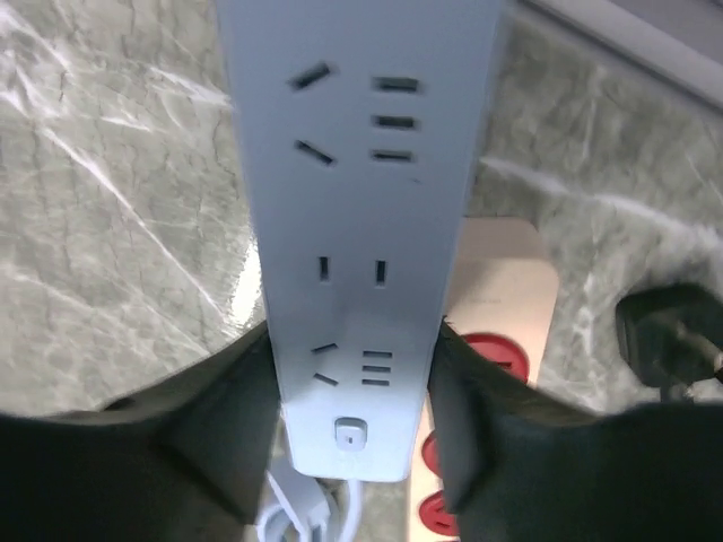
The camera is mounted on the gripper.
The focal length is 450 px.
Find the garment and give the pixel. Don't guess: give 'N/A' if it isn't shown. N/A
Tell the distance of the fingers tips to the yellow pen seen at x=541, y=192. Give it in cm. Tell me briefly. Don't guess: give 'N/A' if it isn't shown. N/A
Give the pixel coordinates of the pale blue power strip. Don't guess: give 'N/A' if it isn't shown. x=362, y=136
